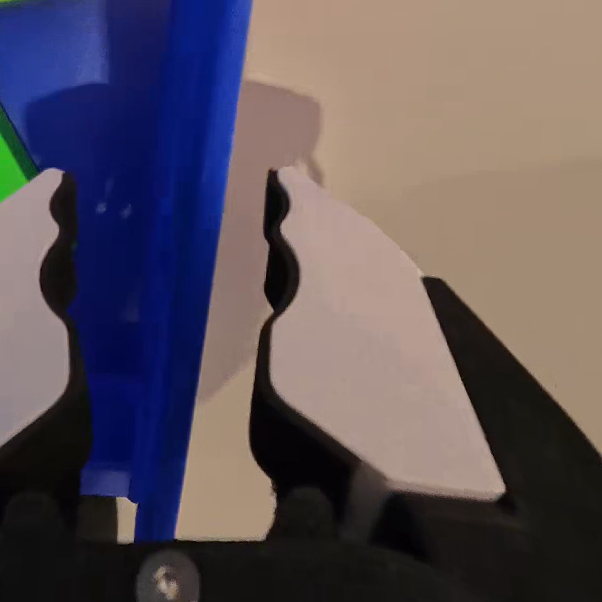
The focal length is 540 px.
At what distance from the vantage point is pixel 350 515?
75 millimetres

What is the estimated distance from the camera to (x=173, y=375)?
12.7 centimetres

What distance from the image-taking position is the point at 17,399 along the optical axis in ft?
0.225

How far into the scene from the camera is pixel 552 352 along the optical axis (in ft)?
0.873

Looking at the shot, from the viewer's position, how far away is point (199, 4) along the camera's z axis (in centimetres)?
11.5

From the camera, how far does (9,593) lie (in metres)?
0.050

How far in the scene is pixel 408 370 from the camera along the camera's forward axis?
8.5 centimetres

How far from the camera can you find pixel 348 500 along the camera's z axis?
74 millimetres

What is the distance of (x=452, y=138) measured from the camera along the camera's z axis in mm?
214
